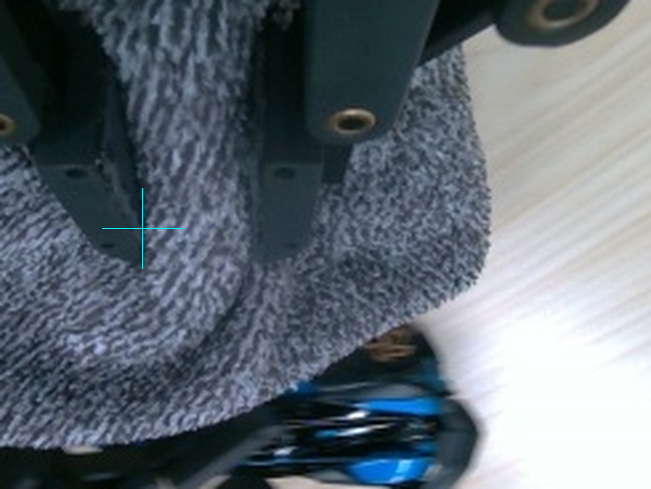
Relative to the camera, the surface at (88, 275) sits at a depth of 8.9 centimeters.
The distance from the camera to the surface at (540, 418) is 24.6 centimeters.
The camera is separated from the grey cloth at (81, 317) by 9.0 centimeters.
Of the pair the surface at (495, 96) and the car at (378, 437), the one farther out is the car at (378, 437).
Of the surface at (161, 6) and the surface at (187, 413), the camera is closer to the surface at (161, 6).
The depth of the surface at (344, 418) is 19.5 centimeters.
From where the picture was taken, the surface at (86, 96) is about 6.8 centimeters away.
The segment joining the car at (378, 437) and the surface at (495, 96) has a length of 11.7 centimeters.
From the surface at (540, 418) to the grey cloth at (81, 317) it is 20.9 centimeters.
